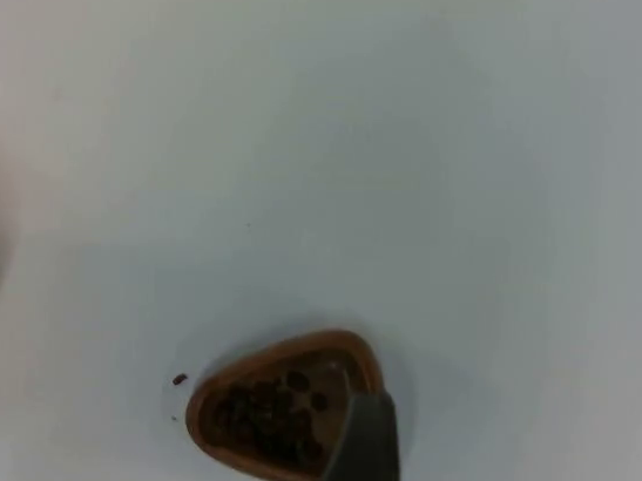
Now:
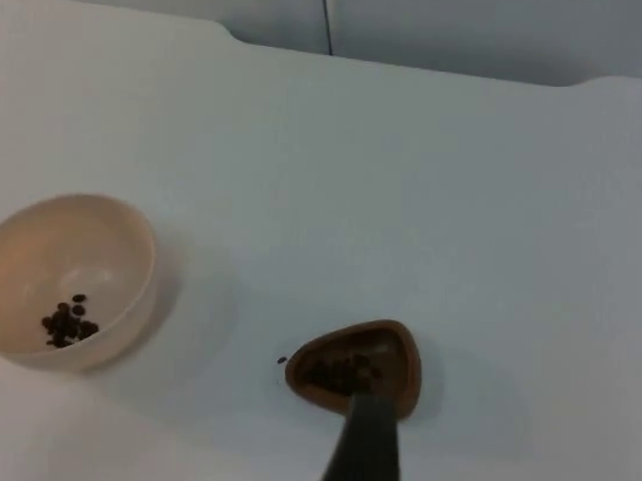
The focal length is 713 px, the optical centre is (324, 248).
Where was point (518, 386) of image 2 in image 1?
[512, 419]
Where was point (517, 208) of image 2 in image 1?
[517, 128]
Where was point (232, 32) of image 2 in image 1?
out of view
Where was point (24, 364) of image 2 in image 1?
out of view
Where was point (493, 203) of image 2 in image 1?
[484, 119]
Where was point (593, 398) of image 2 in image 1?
[607, 435]
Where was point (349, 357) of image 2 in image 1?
[284, 386]
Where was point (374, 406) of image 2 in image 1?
on the gripper
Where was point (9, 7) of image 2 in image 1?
out of view
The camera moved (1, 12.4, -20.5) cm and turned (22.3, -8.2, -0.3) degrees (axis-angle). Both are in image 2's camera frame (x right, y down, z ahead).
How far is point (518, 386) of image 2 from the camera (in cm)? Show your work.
In image 1: (512, 419)
Lens distortion: small
With the camera's turn undone = (512, 419) rotated by (-22.3, 8.2, 0.3) degrees = (678, 786)
Parallax in y = 786 - 386 = 400 px
Pixels from centre = 786 - 248 = 538 px
Depth = (focal length · move down - pixels from centre · move ahead) / parallax = (713 · 12.4 - 538 · (-20.5)) / 400 = (8841.2 - (-11029)) / 400 = 19870.2 / 400 = 49.7 cm
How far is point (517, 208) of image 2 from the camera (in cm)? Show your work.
In image 1: (517, 128)
Lens distortion: small
With the camera's turn undone = (517, 128) rotated by (-22.3, 8.2, 0.3) degrees = (636, 412)
Parallax in y = 412 - 208 = 204 px
Pixels from centre = 412 - 248 = 164 px
Depth = (focal length · move down - pixels from centre · move ahead) / parallax = (713 · 12.4 - 164 · (-20.5)) / 204 = (8841.2 - (-3362)) / 204 = 12203.2 / 204 = 59.8 cm
